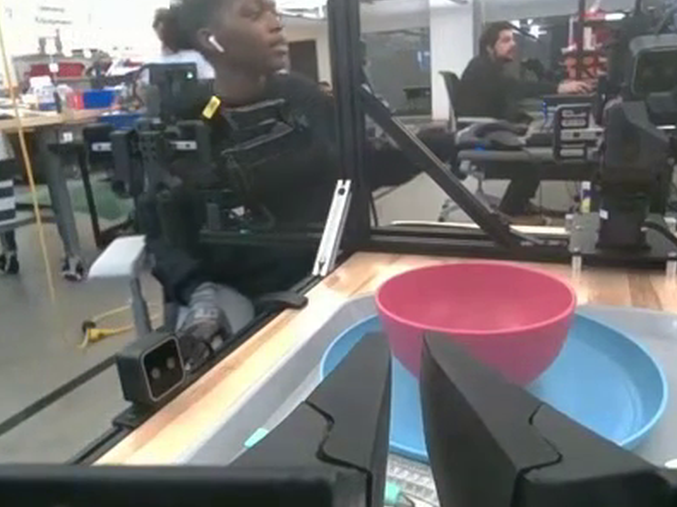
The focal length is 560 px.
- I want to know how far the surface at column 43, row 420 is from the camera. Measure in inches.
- 79.9 in
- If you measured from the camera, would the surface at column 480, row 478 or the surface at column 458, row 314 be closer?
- the surface at column 480, row 478
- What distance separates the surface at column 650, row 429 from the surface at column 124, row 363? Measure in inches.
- 14.7 in
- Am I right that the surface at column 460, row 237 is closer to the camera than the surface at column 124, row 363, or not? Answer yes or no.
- no
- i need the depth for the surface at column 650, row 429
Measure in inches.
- 13.1 in
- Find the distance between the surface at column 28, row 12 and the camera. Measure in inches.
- 172.3 in
